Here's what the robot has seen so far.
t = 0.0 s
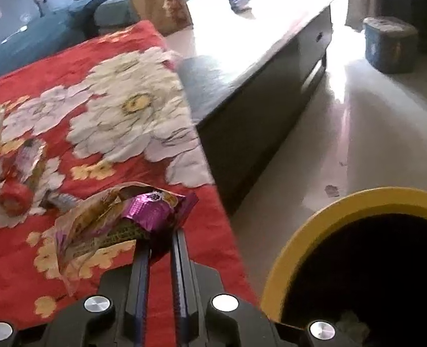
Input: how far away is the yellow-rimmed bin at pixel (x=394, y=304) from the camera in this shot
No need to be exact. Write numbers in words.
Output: three hundred thirty-seven millimetres
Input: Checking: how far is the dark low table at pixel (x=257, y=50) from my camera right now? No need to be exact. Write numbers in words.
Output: eight hundred eighteen millimetres
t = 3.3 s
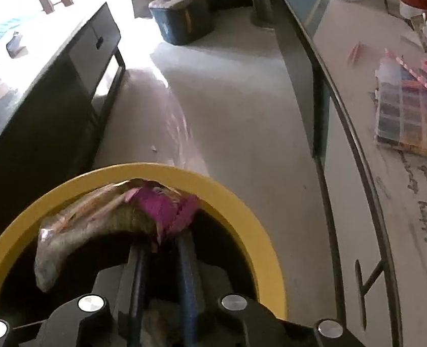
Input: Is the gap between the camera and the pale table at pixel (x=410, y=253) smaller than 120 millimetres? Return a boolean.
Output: false
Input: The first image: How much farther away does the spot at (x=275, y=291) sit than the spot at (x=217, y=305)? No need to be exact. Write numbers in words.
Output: one hundred sixty millimetres
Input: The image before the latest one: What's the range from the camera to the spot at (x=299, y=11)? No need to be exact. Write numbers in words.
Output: one thousand seventy-eight millimetres
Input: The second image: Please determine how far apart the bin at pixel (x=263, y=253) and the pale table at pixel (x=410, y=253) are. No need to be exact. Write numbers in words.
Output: one hundred sixty-nine millimetres
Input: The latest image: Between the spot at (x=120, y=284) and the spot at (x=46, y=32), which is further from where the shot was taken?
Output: the spot at (x=46, y=32)
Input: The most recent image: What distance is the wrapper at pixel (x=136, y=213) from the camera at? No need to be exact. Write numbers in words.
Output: one hundred eight millimetres
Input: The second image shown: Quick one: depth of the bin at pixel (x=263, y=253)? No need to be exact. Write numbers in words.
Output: two hundred two millimetres
